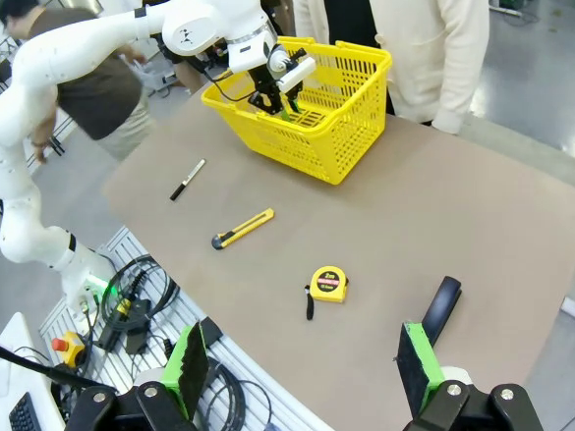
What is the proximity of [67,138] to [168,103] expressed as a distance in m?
1.63

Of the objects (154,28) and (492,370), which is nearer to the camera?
(492,370)

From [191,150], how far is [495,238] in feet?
2.61

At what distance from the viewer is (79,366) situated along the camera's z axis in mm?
821

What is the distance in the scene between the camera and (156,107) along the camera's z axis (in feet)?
10.44

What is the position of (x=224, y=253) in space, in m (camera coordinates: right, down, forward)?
(-0.129, 0.078, 0.718)

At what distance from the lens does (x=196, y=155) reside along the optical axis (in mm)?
948

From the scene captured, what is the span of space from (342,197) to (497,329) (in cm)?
38.2

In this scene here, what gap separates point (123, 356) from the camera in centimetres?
82.4

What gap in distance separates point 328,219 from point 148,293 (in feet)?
1.83

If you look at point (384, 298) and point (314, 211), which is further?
point (314, 211)

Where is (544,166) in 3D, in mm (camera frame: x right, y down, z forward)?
(1353, -266, 1531)

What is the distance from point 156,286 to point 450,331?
0.75 metres

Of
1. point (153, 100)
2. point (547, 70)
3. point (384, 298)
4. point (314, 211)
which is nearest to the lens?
point (384, 298)

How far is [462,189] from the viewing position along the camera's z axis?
61.4 cm

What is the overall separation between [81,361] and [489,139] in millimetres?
2114

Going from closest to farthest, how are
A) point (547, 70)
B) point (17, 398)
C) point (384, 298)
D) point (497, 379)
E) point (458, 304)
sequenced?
point (497, 379)
point (458, 304)
point (384, 298)
point (17, 398)
point (547, 70)

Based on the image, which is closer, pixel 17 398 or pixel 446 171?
pixel 446 171

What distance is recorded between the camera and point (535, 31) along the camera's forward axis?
85.81 inches

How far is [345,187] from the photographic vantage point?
71.2cm

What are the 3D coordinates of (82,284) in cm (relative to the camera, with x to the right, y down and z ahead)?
(-58.7, 19.3, 88.8)

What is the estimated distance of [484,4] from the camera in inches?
21.05

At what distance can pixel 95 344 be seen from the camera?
2.722 feet
